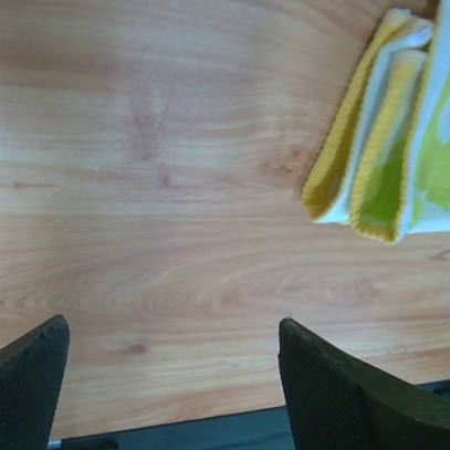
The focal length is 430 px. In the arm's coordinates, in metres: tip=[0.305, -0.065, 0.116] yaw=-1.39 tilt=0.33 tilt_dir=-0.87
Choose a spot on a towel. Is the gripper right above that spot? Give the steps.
Towel: at (419, 155)
Going straight down, the gripper lands at: (116, 181)
Error right in the image ~ 0.168 m
Error up in the image ~ 0.006 m
Image right, in the arm's axes = (cos(yaw), sin(yaw)) = (cos(-1.39), sin(-1.39)) = (0.180, -0.984)
Image up, in the arm's axes = (-sin(yaw), cos(yaw)) = (0.984, 0.180)
Move = error right * image right + error up * image up = 0.168 * (0.180, -0.984) + 0.006 * (0.984, 0.180) = (0.036, -0.164) m
Goal = tip + move = (0.305, -0.065) + (0.036, -0.164) = (0.341, -0.229) m
Length of the move = sqrt(0.036**2 + (-0.164)**2) = 0.168 m
Lined up (within 0.02 m)? 0.168 >= 0.02, so no
